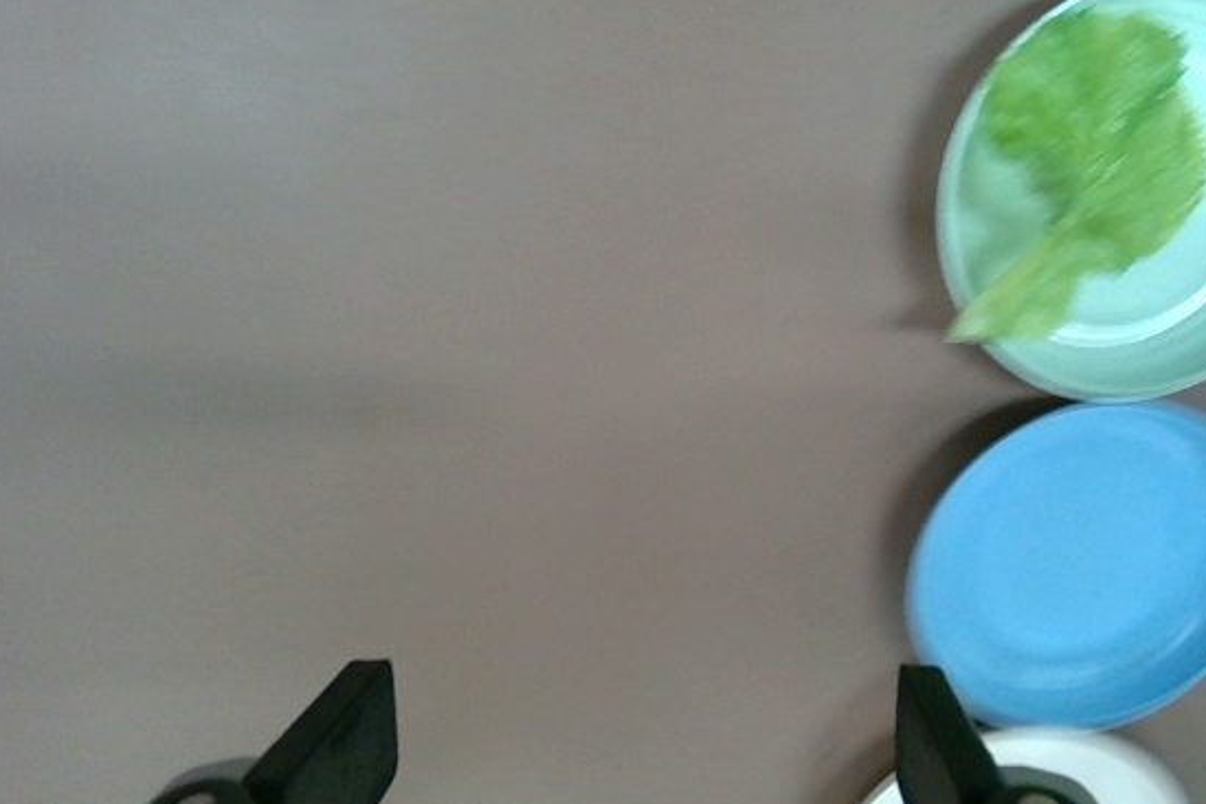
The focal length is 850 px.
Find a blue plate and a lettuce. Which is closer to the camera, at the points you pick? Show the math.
Blue plate: pixel (1095, 561), depth ≈ 47.8 cm
Lettuce: pixel (1084, 106), depth ≈ 39.2 cm
Depths: 39.2 < 47.8
Closer: lettuce
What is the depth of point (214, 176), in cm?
39.8
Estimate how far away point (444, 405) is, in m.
0.44
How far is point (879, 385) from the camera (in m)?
0.45
